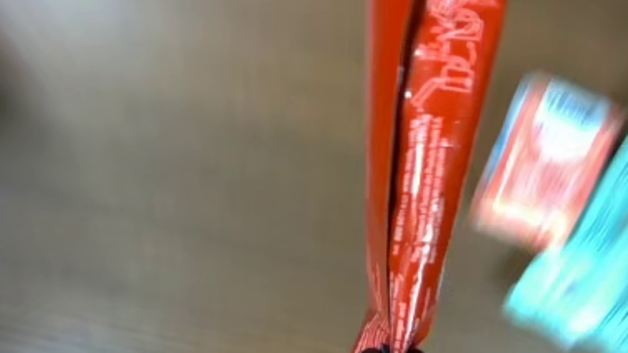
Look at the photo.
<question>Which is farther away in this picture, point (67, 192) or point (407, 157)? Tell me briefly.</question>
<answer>Point (67, 192), I'd say.</answer>
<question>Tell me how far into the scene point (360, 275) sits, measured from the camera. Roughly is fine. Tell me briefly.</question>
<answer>Close to 0.31 metres.</answer>
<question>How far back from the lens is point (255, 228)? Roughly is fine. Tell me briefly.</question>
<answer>About 0.31 metres.</answer>
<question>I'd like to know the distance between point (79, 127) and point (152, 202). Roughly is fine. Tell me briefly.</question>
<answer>0.06 metres or so.</answer>
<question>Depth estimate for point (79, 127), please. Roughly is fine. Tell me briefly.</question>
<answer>Depth: 0.32 metres.</answer>
